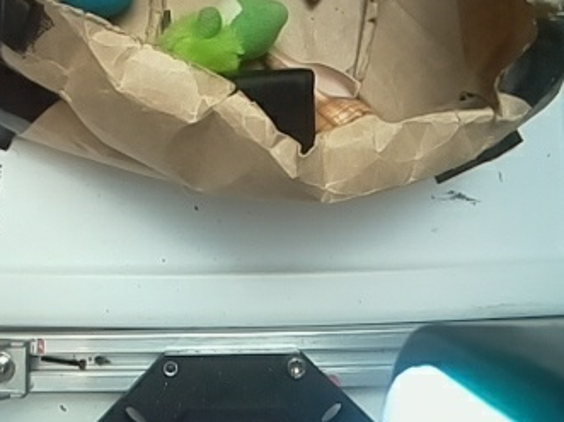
- How far does the camera sit from the point at column 198, row 334?
- 0.274 metres
- Between the point at column 198, row 334 and the point at column 91, row 179, what's the distance?
- 0.091 metres
- Depth estimate for the point at column 91, row 179, please.
- 0.260 metres
- How far is the point at column 447, row 101 to the point at column 401, row 58?
- 0.030 metres
